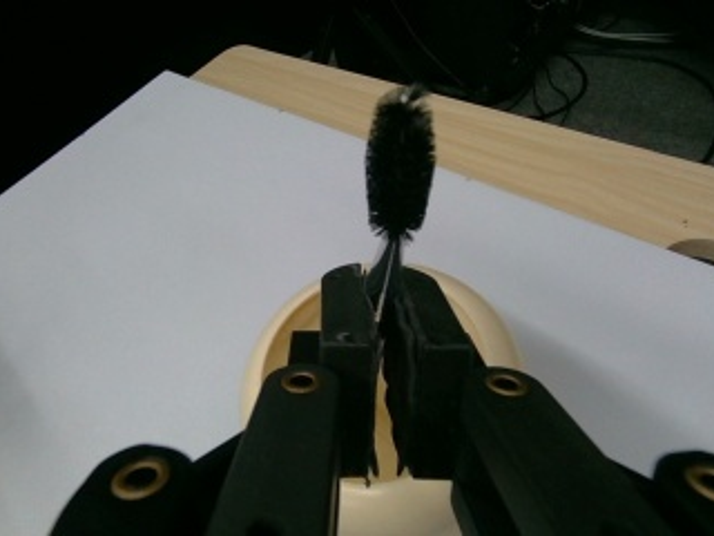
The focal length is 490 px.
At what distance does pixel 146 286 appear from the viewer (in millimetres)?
350

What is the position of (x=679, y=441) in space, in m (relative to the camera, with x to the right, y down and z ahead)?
(0.144, 0.078, 0.226)

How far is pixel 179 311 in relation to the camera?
329 millimetres

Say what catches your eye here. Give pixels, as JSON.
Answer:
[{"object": "thin black brush", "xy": [398, 157]}]

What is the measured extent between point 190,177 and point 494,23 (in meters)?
1.091

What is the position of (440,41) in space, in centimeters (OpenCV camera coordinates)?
(22.0, -60.1, 129.9)

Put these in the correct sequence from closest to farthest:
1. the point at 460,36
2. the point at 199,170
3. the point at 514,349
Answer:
the point at 514,349 → the point at 199,170 → the point at 460,36

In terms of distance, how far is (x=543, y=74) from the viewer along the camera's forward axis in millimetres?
1487

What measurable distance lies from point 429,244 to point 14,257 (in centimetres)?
36.0

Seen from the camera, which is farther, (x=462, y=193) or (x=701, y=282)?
(x=462, y=193)

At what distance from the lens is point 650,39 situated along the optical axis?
1433 mm

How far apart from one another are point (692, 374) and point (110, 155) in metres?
0.493

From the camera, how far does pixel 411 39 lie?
51.35 inches

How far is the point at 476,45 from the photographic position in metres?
1.277

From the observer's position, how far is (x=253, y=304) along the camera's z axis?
31.8 cm

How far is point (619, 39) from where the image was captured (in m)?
1.464

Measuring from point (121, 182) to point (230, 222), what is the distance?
146 millimetres

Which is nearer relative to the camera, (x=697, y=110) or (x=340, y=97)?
(x=340, y=97)
